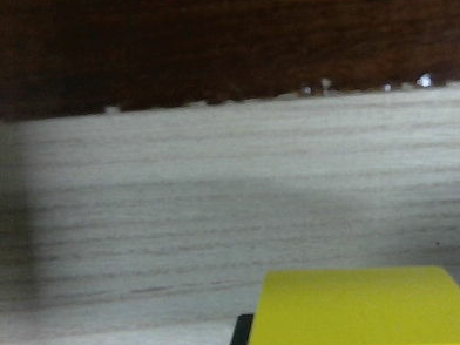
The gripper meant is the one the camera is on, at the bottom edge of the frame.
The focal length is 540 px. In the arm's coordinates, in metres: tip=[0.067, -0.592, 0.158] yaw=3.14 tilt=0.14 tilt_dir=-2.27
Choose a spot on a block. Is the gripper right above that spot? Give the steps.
Block: at (374, 344)
Where the gripper would land: (335, 297)
Error right in the image ≈ -0.005 m, after correcting for the viewing angle (in raw pixels, the point is right of the landing spot)
Error up in the image ≈ 0.019 m, after correcting for the viewing angle (in raw pixels, the point is below the landing spot)
Image right, in the arm's axes = (cos(yaw), sin(yaw)) = (cos(3.14), sin(3.14)) = (-1.000, 0.002)
Image up, in the arm's axes = (-sin(yaw), cos(yaw)) = (-0.002, -1.000)
Move = error right × image right + error up × image up = -0.005 × (-1.000, 0.002) + 0.019 × (-0.002, -1.000) = (0.005, -0.019) m
New position = tip + move = (0.067, -0.592) + (0.005, -0.019) = (0.072, -0.611) m
Length of the move = √(0.005² + (-0.019)²) = 0.01965 m
Lined up (within 0.02 m)? 0.01965 < 0.02, so yes
